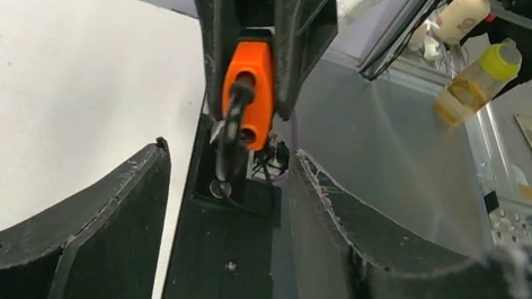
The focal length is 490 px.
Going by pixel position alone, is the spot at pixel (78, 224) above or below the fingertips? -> Below.
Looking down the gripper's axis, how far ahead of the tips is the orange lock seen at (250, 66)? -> 5.7 centimeters.
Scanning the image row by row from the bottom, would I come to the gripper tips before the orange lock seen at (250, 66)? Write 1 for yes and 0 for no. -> 1.
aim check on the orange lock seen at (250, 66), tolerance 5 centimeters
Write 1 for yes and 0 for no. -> 1
